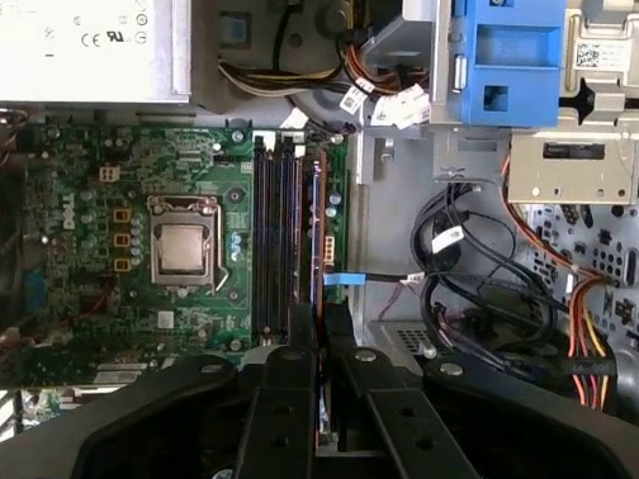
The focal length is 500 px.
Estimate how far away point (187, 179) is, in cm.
36.6
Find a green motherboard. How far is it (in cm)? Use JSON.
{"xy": [103, 209], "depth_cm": 36.7}
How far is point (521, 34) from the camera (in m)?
0.21
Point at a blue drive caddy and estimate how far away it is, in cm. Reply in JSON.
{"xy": [514, 20], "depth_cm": 20.9}
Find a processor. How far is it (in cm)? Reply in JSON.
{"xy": [180, 250], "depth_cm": 36.6}
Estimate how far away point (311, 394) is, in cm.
9.8
